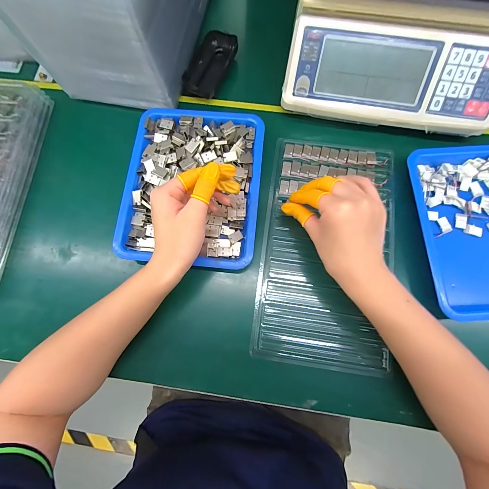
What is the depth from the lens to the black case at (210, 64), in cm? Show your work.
Opposite edges: (225, 32), (194, 96)
True size across the view ≈ 10.8 cm
Size in the image = √((225 − 194)² + (96 − 32)²) = 71 px
Focal length ≈ 250 px
Distance = focal length × true size ÷ size in the image = 250 × 10.8 ÷ 71 = 38.0 cm
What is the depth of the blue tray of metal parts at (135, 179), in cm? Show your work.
Opposite edges: (195, 110), (196, 267)
True size across the view ≈ 20.9 cm
Size in the image = √((196 − 195)² + (267 − 110)²) = 157 px
Distance = focal length × true size ÷ size in the image = 250 × 20.9 ÷ 157 = 33.3 cm
